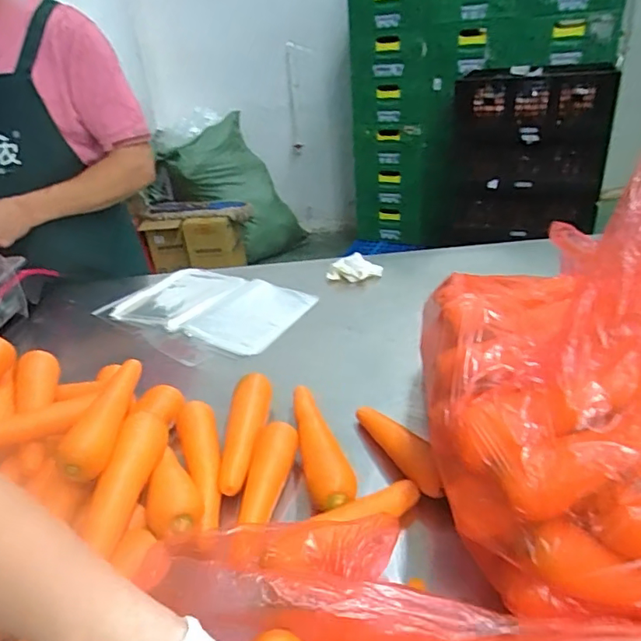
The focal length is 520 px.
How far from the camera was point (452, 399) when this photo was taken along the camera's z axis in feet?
1.468

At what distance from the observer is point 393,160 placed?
2760 millimetres

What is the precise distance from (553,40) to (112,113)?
6.778 ft

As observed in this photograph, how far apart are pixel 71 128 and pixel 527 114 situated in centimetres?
168.8

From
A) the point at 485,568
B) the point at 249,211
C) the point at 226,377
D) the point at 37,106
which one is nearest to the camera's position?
the point at 485,568

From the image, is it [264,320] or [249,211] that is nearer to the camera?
[264,320]

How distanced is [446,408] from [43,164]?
937mm

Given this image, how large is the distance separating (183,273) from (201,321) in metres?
0.230

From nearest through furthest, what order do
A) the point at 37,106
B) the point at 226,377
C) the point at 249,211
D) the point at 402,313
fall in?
the point at 226,377
the point at 402,313
the point at 37,106
the point at 249,211

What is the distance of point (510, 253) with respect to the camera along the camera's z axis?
106.5cm

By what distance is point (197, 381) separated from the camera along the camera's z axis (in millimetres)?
752

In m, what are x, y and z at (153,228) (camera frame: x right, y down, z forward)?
(-0.871, -0.481, 2.699)

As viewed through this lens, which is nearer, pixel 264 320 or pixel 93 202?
pixel 264 320

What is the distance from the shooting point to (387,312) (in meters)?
0.886

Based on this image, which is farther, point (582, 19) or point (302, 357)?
point (582, 19)

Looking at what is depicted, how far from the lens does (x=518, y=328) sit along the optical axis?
1.671 ft

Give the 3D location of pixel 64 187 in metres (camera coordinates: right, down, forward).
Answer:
(-0.512, -0.265, 1.033)

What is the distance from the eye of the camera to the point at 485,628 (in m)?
0.353

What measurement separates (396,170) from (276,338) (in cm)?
212.4

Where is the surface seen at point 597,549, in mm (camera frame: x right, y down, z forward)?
(190, 158, 356)

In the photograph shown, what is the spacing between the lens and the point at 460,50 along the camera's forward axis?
8.155ft

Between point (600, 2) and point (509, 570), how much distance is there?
2517mm

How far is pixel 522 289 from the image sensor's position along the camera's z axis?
1.872 feet
